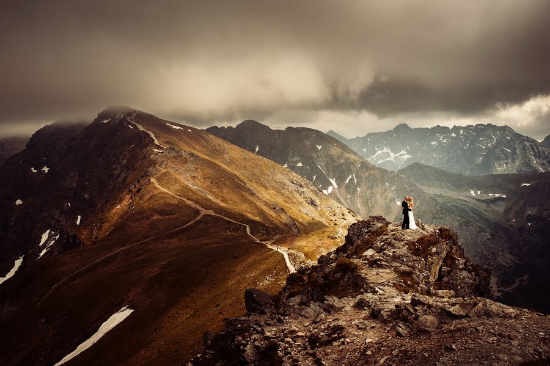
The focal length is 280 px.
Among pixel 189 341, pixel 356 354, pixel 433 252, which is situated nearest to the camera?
pixel 356 354

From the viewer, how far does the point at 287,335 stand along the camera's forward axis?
22281 mm

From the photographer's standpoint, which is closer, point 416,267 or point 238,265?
point 416,267

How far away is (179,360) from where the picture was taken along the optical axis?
39.9 meters

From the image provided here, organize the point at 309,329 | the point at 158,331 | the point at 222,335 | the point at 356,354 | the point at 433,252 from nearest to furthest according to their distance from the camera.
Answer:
the point at 356,354, the point at 309,329, the point at 222,335, the point at 433,252, the point at 158,331

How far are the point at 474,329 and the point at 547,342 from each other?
339 cm

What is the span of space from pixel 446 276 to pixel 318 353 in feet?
65.6

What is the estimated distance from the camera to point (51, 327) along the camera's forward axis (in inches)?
2955

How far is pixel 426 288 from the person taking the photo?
28.2m

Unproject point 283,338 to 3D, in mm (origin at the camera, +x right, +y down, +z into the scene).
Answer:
(646, 12208, 21812)

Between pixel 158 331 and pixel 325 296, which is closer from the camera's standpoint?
pixel 325 296

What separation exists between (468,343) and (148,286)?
73453 millimetres

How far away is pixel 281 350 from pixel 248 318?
6.70 metres

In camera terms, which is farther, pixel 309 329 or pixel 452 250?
pixel 452 250

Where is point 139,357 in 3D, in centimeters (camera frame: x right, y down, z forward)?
(-2362, 3050, 4859)

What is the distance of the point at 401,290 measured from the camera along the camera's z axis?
89.9ft

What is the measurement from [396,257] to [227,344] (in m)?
21.5

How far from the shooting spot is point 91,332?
218 ft

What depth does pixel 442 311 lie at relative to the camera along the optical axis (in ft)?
68.6

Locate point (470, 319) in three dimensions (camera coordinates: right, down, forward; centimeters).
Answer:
(1375, 964, 1961)

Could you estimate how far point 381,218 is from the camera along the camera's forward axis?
168ft

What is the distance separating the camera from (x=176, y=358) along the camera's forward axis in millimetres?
40812

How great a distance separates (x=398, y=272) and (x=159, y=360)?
127 feet
